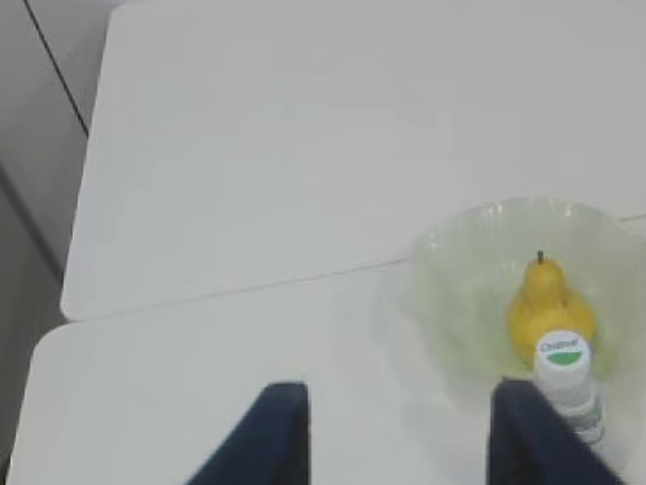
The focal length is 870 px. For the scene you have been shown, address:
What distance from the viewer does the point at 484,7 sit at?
1.105 meters

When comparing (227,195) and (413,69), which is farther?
(413,69)

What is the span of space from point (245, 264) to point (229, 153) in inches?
7.02

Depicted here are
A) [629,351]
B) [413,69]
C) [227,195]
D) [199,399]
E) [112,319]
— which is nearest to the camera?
[629,351]

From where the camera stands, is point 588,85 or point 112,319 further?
point 588,85

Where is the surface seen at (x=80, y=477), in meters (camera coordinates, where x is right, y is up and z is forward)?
(-0.193, -0.187, 0.721)

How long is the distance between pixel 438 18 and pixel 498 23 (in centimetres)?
8.0

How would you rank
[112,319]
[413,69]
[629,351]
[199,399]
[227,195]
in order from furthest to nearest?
[413,69], [227,195], [112,319], [199,399], [629,351]

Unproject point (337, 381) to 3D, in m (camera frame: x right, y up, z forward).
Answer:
(0.012, -0.117, 0.739)

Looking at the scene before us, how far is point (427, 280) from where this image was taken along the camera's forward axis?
2.452 feet

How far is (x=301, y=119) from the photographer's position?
1006mm

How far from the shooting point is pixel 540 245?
776 mm

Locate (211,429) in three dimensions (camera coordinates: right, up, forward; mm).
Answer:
(-91, -153, 730)

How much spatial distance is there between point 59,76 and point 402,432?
908mm

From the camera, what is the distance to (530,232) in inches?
30.71

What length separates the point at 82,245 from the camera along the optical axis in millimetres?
920

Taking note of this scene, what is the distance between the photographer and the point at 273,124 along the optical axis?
1.010m

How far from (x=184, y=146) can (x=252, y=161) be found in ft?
0.303

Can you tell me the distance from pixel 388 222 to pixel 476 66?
0.894ft

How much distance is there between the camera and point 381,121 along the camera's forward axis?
978 mm

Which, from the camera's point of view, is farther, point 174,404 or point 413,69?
point 413,69

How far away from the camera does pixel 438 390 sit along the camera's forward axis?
0.714 meters

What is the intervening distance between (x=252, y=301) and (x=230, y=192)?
16.4cm
